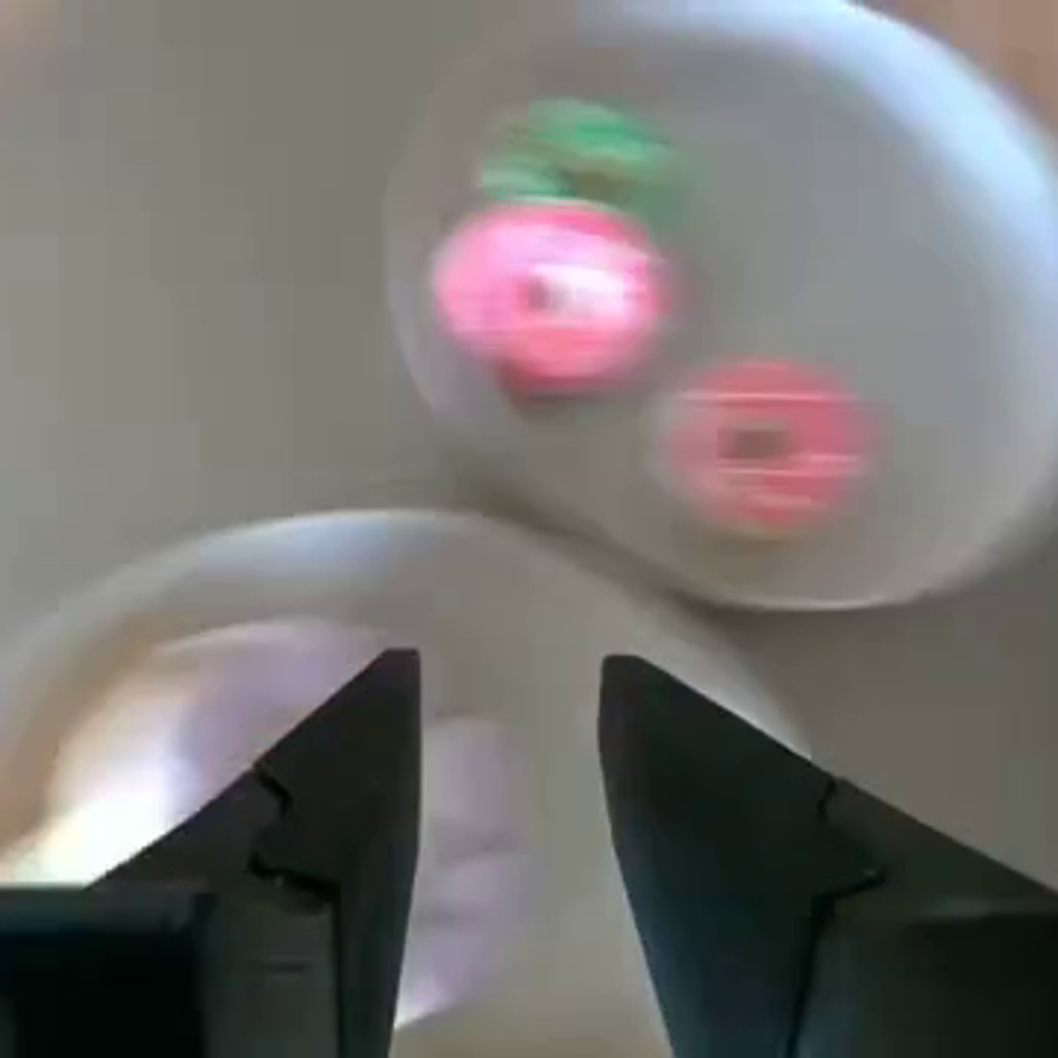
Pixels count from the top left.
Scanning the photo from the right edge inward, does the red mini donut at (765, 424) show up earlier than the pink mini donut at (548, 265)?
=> Yes
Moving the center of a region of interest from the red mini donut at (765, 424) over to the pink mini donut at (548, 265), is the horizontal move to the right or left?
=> Left
